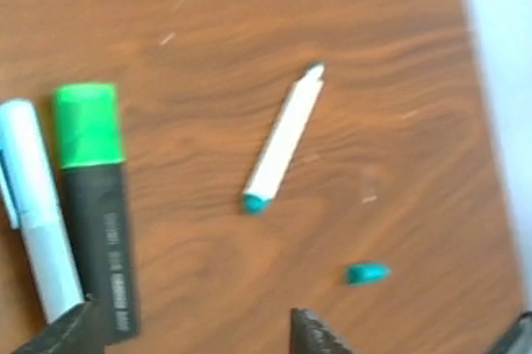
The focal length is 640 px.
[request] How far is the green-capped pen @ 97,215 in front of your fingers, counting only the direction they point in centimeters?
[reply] 9.0
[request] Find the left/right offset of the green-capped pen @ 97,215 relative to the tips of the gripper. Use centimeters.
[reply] 4.4 left
